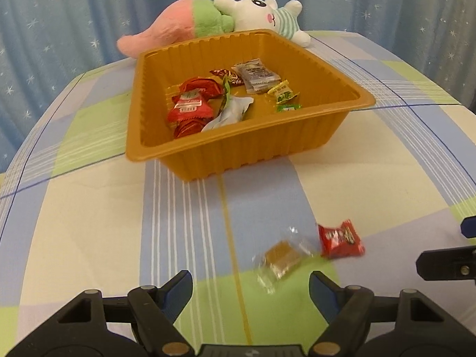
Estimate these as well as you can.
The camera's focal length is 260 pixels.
left or right: which way does the white rabbit plush go to reach the red wrapped candy?
right
In image coordinates, is the red wrapped candy located right or left of the orange tray at [244, 151]?
right
Does the width of the red wrapped candy fall short of 10 mm? (Y/N)
N
The red wrapped candy is fixed in place. Closer to the camera or farther from it: which way does the white rabbit plush have to go to reach it?
closer
